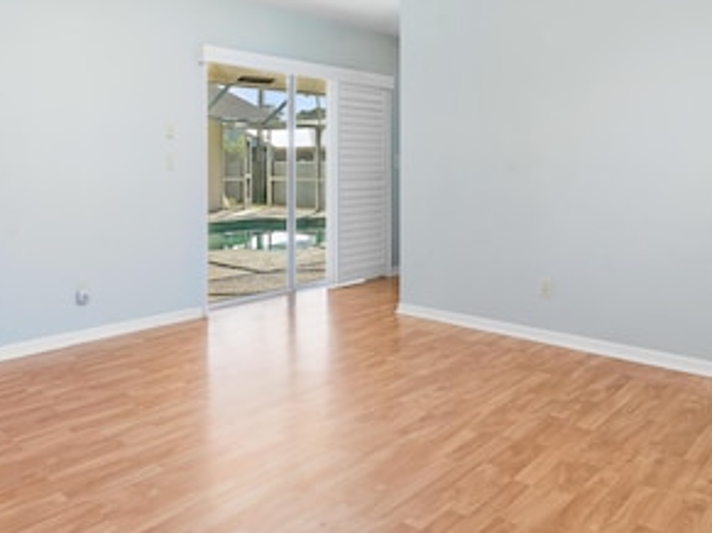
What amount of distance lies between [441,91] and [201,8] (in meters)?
1.97

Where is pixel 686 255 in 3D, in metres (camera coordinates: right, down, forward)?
(1.85, -0.11, 3.92)

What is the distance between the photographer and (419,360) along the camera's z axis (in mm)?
3992

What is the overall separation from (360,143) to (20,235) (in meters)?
3.47

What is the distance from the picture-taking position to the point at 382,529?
7.38 feet

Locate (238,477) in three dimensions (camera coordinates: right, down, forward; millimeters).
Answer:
(-478, 795, 2490)

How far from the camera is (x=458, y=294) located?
4.82 m

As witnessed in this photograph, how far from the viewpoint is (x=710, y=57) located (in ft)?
12.1

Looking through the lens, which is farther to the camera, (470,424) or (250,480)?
(470,424)

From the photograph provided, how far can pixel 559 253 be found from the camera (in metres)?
4.34

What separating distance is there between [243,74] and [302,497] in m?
4.15

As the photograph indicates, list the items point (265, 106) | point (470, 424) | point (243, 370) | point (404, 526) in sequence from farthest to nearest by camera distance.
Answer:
point (265, 106) > point (243, 370) > point (470, 424) > point (404, 526)

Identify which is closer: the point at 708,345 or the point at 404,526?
the point at 404,526

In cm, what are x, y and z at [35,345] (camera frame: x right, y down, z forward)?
(-206, 50, 377)

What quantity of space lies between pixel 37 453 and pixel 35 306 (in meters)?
1.48

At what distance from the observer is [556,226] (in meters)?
4.32

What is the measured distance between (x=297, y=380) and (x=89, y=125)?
2165 millimetres

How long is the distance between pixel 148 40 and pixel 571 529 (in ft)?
12.3

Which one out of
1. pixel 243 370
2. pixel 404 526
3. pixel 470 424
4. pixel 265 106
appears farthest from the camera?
pixel 265 106

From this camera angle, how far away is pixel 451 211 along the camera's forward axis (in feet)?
15.6

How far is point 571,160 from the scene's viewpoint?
420 cm

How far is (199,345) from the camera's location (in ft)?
13.5

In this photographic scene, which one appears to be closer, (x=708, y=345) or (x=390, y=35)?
(x=708, y=345)
